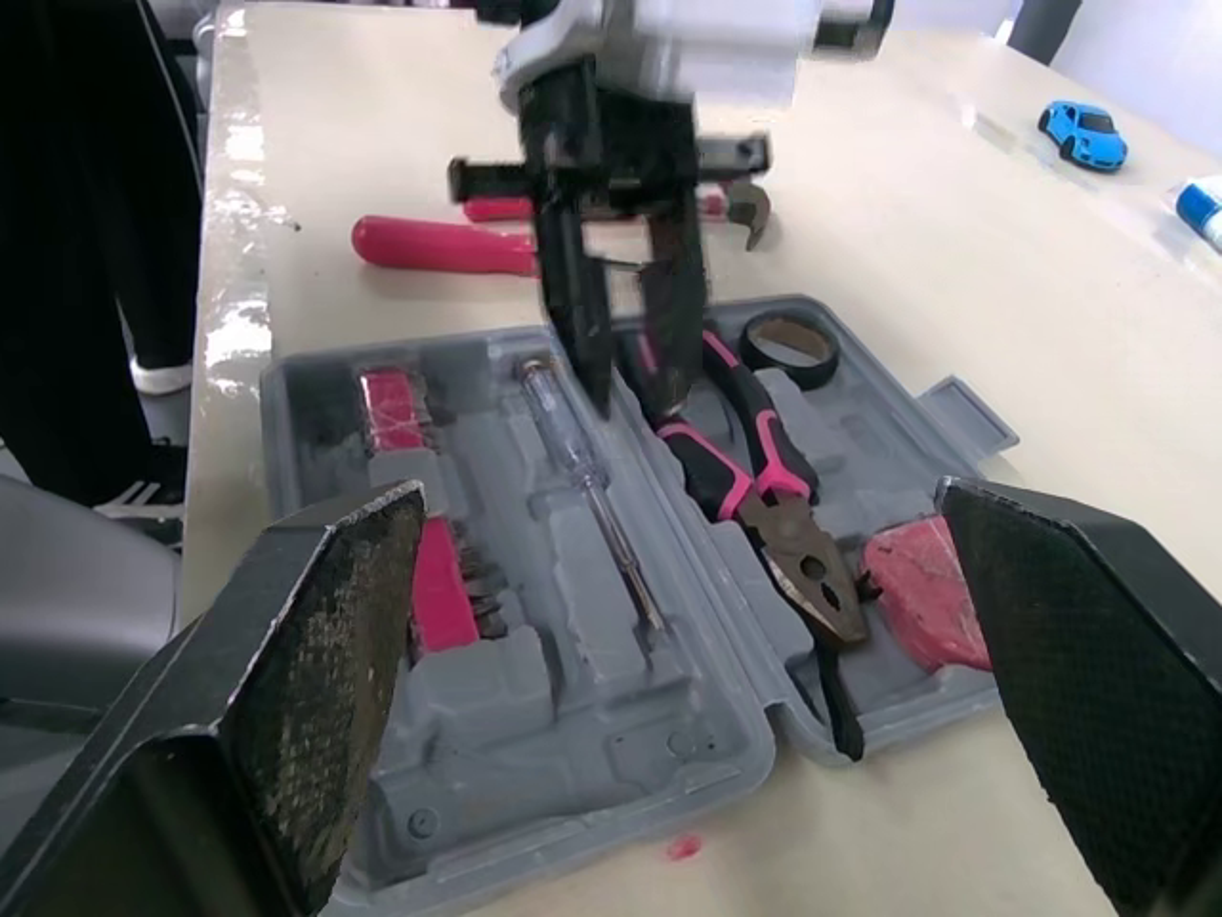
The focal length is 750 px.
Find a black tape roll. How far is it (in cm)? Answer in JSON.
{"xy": [787, 342], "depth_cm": 33.8}
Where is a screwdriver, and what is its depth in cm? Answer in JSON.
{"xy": [581, 470], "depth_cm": 26.6}
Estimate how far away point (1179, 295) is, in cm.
44.4
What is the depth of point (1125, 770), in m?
0.065
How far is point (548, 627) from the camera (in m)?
0.222
